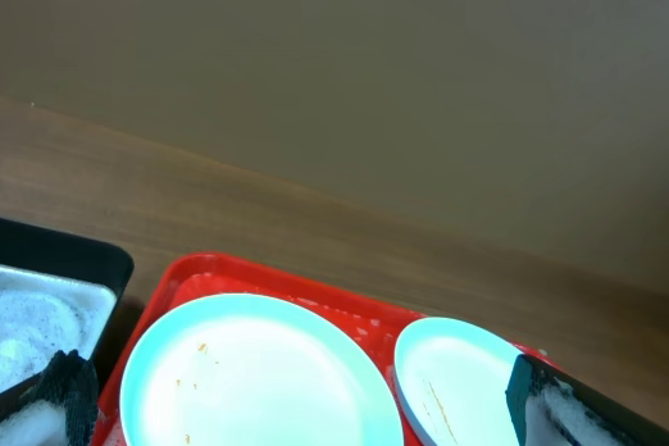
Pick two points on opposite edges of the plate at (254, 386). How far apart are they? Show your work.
True size ≈ 18.1 cm
Opposite edges: (123, 377), (382, 377)
Apparent size = 382 − 123 = 259 px
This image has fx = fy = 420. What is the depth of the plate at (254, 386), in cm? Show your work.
Depth = focal length × true size / apparent size = 420 × 18.1 / 259 = 29.4 cm
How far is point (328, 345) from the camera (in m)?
0.335
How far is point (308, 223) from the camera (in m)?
0.527
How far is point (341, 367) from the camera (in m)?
0.326
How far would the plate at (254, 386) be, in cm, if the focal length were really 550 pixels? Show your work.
Depth = focal length × true size / apparent size = 550 × 18.1 / 259 = 38.4 cm
